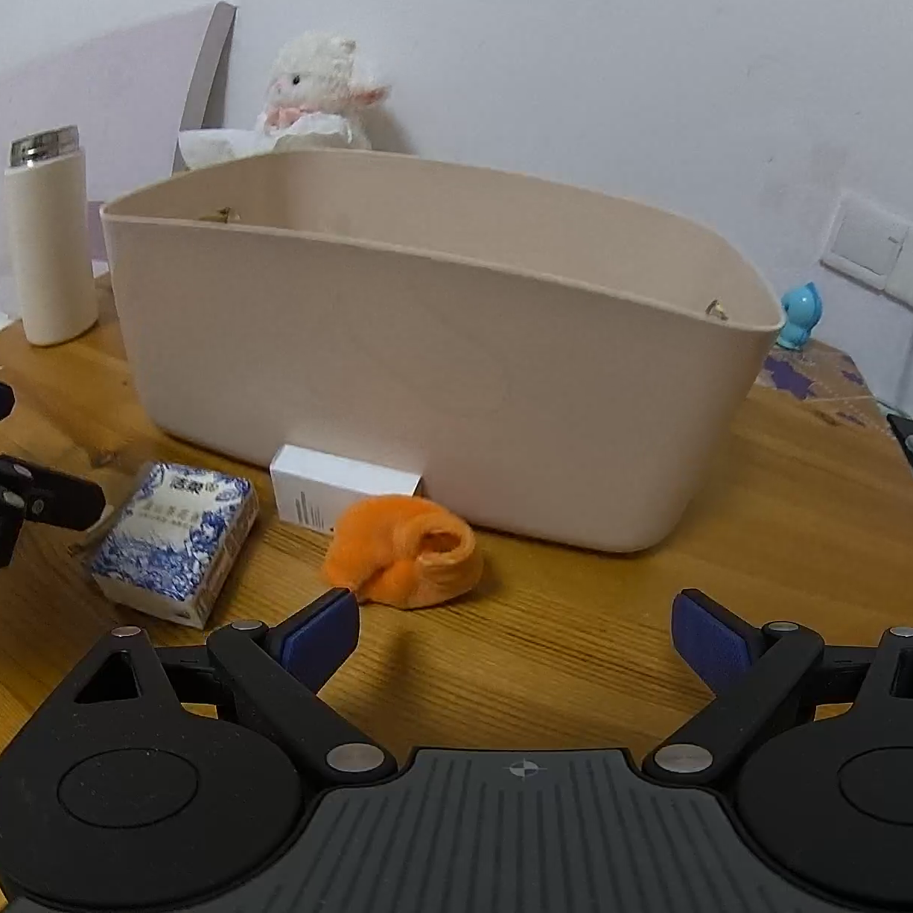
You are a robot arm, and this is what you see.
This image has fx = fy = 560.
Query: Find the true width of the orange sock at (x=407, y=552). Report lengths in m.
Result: The real width of the orange sock at (x=407, y=552) is roughly 0.052 m.
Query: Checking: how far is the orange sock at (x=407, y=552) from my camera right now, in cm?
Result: The orange sock at (x=407, y=552) lies at roughly 17.1 cm from the camera.
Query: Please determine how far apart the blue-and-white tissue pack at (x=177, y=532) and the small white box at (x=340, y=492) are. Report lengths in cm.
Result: The real-world distance between the blue-and-white tissue pack at (x=177, y=532) and the small white box at (x=340, y=492) is approximately 6.3 cm.
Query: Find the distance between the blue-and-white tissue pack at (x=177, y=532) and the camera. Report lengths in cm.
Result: The camera is separated from the blue-and-white tissue pack at (x=177, y=532) by 16.7 cm.
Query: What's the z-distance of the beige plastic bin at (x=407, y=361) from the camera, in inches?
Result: The estimated depth of the beige plastic bin at (x=407, y=361) from the camera is 6.7 in.
